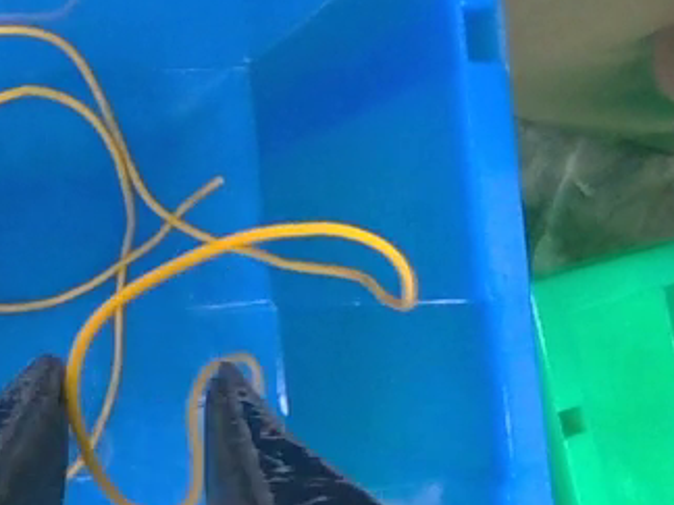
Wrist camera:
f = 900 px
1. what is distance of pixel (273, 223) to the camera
27.1 cm.
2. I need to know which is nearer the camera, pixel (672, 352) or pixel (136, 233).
Pixel (136, 233).
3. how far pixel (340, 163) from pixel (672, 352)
17.1 cm.
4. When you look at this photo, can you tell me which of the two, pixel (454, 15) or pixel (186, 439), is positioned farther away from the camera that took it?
Pixel (186, 439).
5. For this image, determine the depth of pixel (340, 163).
23.0 cm.
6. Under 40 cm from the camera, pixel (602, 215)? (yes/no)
Yes.
